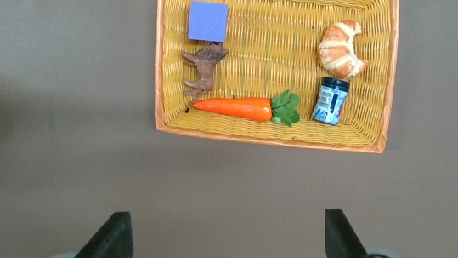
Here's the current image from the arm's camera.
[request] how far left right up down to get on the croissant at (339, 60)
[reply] Move 162 millimetres to the right and 73 millimetres up to align with the croissant at (339, 60).
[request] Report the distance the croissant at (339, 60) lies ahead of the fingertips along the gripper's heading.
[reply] Still 401 millimetres.
